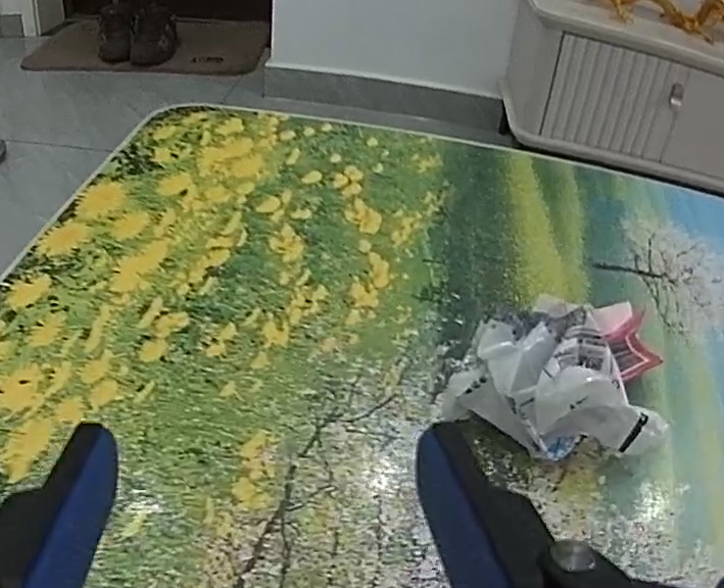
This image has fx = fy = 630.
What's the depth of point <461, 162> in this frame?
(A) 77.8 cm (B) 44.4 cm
B
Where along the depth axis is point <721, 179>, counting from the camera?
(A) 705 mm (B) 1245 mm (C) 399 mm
B
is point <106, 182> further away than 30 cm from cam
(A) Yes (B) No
A
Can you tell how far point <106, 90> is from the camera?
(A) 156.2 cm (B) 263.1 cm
A
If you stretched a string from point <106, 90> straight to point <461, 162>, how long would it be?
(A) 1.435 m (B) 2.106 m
A
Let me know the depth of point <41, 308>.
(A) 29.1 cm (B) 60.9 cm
A
